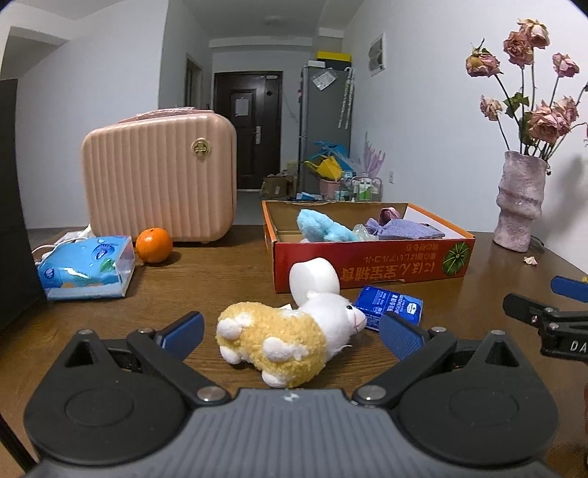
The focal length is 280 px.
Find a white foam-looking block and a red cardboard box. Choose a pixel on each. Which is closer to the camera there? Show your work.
White foam-looking block: pixel (314, 279), depth ≈ 28.0 cm
Red cardboard box: pixel (368, 268), depth ≈ 35.3 cm
Compare the depths: 28.0 < 35.3
Answer: white foam-looking block
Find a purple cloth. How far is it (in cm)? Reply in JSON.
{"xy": [401, 228], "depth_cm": 39.0}
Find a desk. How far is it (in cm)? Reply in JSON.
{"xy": [206, 279], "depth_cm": 37.5}
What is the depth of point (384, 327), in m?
0.13
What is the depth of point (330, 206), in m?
0.55
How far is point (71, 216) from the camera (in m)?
2.42
